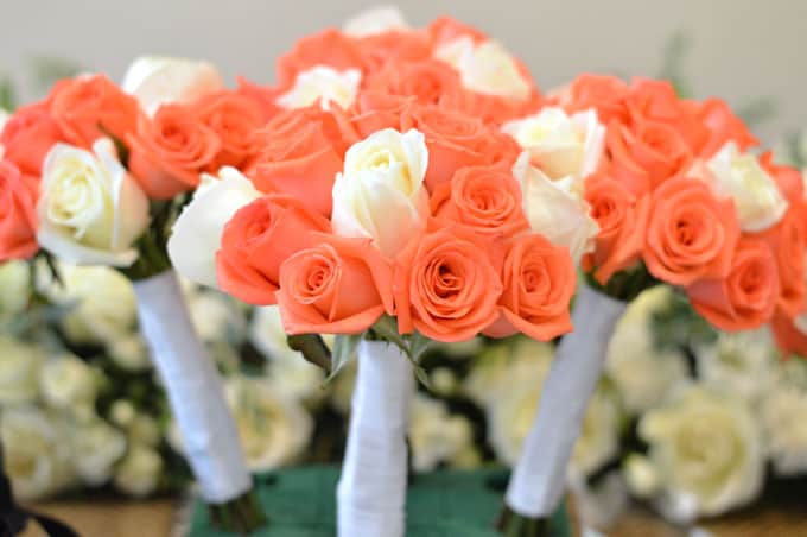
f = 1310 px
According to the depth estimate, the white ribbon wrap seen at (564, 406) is 712 mm from the camera.
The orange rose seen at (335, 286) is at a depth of 551 mm.
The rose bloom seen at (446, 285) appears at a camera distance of 560 mm.
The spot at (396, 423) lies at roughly 652 mm from the camera.
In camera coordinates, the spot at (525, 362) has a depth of 935 mm.
